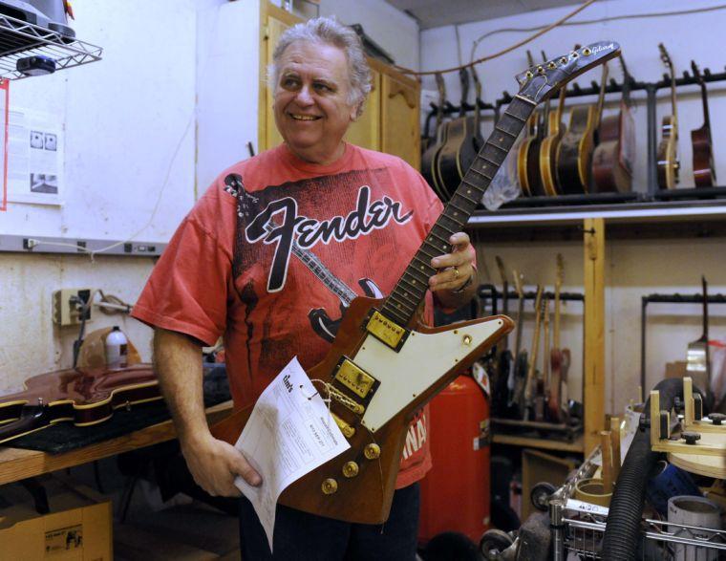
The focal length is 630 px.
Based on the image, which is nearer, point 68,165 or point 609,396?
point 68,165

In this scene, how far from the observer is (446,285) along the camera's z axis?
1.13m

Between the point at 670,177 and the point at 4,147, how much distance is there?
7.76ft

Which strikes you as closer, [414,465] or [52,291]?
[414,465]

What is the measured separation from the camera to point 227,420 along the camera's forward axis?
113 cm

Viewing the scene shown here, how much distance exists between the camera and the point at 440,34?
3551 mm

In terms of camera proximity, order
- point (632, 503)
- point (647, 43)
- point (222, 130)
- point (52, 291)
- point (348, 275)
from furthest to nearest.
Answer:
1. point (647, 43)
2. point (222, 130)
3. point (52, 291)
4. point (348, 275)
5. point (632, 503)

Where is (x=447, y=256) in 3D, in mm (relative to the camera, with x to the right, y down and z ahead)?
(151, -43, 1117)

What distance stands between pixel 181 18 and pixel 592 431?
224 centimetres

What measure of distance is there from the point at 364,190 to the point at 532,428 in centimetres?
189

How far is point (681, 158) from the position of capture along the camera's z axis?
290 cm

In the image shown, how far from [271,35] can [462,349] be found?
164cm

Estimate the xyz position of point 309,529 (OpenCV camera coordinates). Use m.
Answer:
(-0.10, 0.46, 1.14)

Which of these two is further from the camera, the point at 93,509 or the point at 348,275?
the point at 93,509

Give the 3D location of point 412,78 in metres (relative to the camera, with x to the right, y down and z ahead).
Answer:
(0.26, -1.07, 3.33)

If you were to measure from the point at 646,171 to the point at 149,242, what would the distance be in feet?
7.40

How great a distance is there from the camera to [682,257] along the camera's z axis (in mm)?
2904

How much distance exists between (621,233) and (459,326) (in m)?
2.23

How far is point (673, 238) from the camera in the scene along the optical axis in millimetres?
2910

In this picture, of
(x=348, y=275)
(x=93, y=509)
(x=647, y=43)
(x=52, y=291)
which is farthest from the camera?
(x=647, y=43)

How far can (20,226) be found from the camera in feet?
5.90

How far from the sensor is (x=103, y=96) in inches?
80.5

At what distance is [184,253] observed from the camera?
1.15 m
